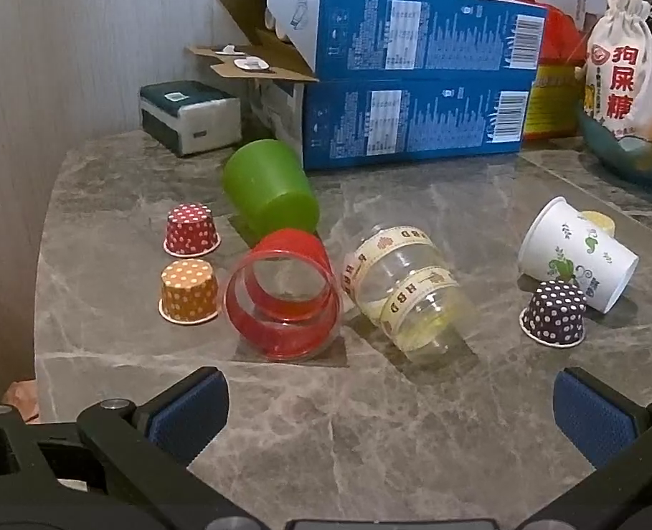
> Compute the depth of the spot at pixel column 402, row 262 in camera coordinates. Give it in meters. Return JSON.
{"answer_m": 0.318}
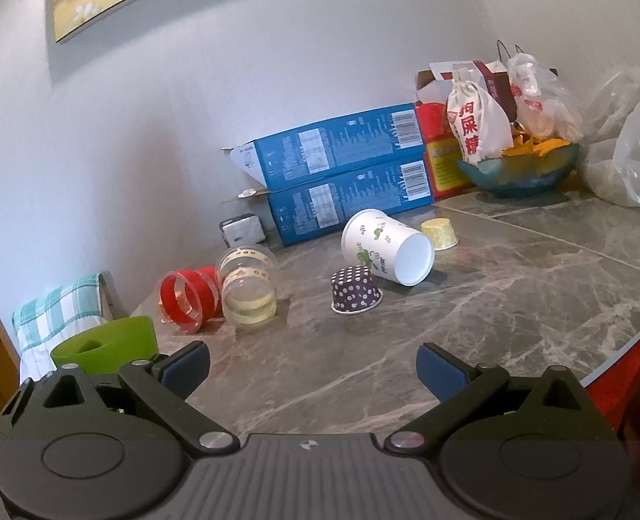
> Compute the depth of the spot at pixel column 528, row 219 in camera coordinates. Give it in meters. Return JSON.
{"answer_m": 0.365}
